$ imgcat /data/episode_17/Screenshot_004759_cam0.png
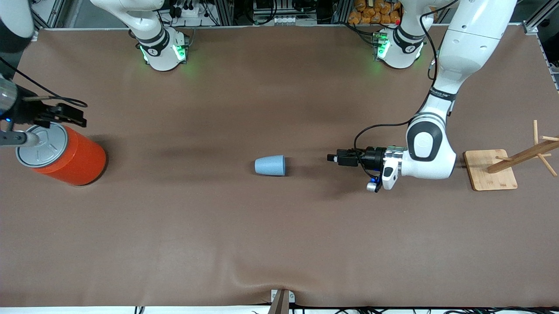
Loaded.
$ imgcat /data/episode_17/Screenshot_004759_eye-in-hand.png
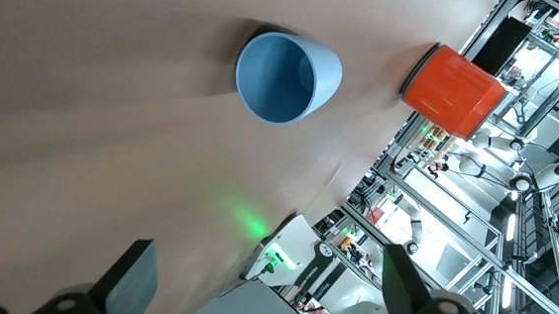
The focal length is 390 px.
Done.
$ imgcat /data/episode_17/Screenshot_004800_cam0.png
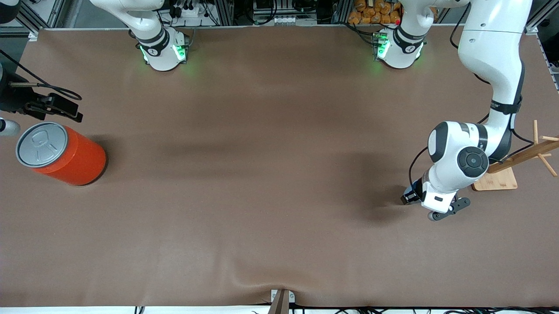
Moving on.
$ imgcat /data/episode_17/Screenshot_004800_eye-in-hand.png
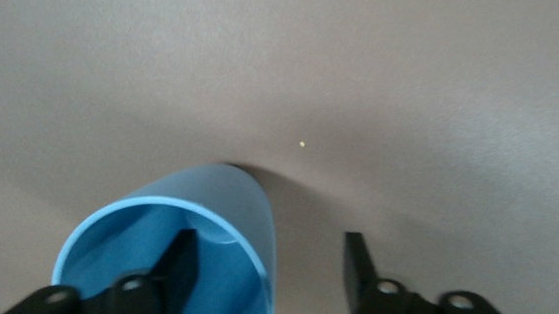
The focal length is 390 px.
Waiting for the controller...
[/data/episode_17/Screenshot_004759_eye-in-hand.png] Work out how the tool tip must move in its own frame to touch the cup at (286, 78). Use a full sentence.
Along the gripper's own axes, the cup at (286, 78) is offset from the fingertips by 0.1 inches to the right, 3.3 inches up and 9.6 inches forward.
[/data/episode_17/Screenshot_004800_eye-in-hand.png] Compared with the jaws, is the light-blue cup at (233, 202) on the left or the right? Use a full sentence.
To line up with the light-blue cup at (233, 202), the gripper must shift left.
